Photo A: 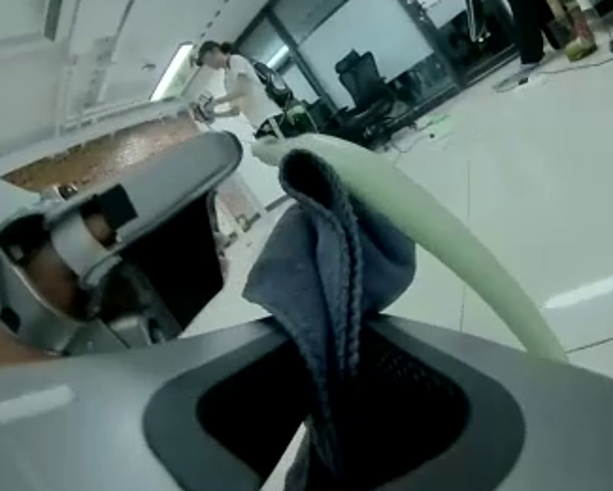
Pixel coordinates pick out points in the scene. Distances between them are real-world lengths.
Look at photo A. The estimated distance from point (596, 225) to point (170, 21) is 4.12 m.
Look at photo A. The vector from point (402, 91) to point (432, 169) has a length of 2.54 m.
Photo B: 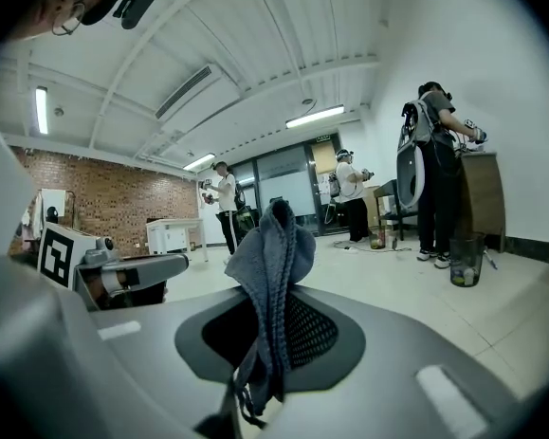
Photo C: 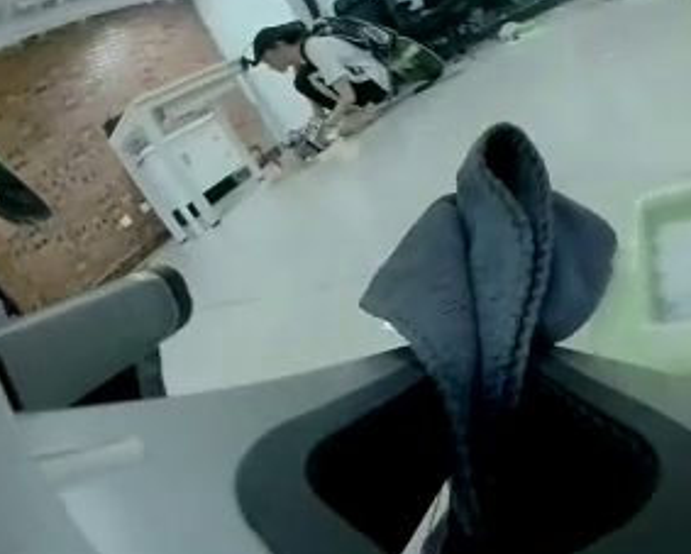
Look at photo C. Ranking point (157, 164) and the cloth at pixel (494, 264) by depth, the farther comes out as point (157, 164).
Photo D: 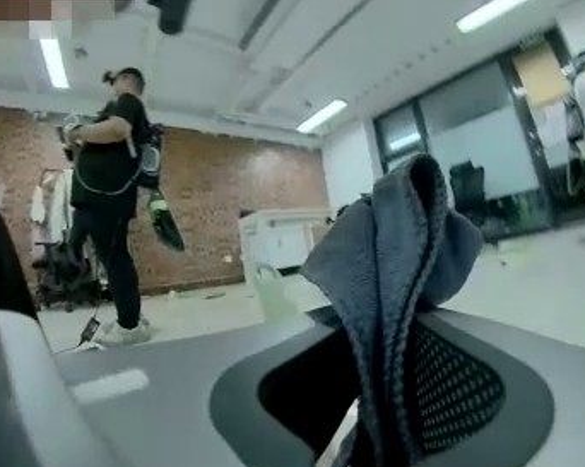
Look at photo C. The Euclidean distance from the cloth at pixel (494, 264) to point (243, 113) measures 4.73 m.
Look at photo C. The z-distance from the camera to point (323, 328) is 0.44 m.
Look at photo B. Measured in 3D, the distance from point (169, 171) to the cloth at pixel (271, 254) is 4.94 m.
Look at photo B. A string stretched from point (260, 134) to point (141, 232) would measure 3.95 m.
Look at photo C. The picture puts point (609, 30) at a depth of 0.68 m.
